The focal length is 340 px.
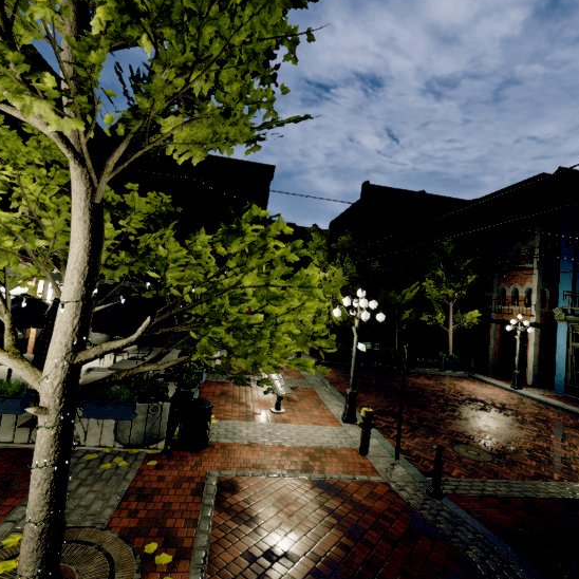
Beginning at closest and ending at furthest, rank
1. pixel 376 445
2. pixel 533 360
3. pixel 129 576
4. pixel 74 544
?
pixel 129 576
pixel 74 544
pixel 376 445
pixel 533 360

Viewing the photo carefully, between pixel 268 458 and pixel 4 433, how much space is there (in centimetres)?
516

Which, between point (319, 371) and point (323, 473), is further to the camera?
point (323, 473)

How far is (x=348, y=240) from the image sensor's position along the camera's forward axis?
60.9 feet

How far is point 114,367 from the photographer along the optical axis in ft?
31.0

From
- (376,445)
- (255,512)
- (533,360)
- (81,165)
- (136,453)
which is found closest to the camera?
(81,165)

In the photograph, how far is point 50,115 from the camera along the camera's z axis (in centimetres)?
230

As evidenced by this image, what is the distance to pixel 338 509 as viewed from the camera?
5.50m

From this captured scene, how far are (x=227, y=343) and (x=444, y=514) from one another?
5.19 metres

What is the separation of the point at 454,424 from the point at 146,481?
921cm

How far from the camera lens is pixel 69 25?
8.94ft

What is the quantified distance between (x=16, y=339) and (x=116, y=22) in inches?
118

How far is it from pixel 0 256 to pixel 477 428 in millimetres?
12255

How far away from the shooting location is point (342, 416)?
959 cm

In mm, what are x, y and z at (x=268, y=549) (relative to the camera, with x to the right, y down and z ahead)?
(-267, 3321, 4496)

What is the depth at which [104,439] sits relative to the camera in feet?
22.9

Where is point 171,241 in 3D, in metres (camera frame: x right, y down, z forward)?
(-0.79, -0.33, 2.25)

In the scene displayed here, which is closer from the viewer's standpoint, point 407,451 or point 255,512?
point 255,512

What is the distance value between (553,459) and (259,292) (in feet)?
33.8

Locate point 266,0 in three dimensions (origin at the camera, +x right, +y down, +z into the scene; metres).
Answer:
(-0.17, -2.19, 2.46)

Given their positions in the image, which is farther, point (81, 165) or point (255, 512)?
point (255, 512)

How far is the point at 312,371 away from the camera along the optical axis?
10.7 feet

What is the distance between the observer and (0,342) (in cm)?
1157
